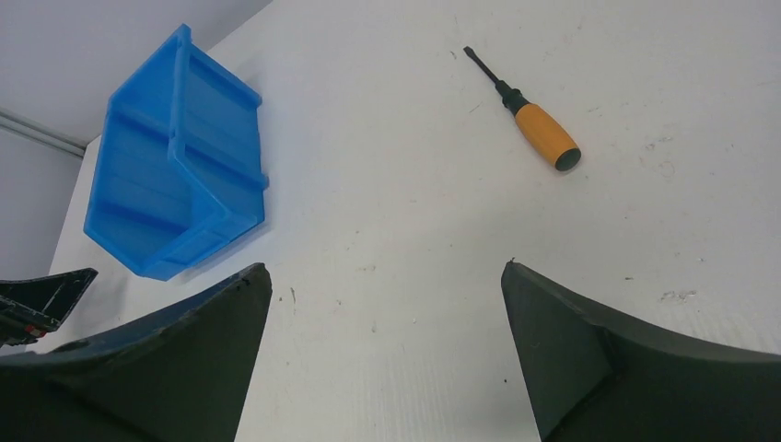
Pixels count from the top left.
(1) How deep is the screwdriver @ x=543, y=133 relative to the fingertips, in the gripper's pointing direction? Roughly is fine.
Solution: 5 in
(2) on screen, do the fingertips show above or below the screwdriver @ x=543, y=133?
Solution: below
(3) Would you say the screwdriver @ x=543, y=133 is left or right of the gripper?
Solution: right
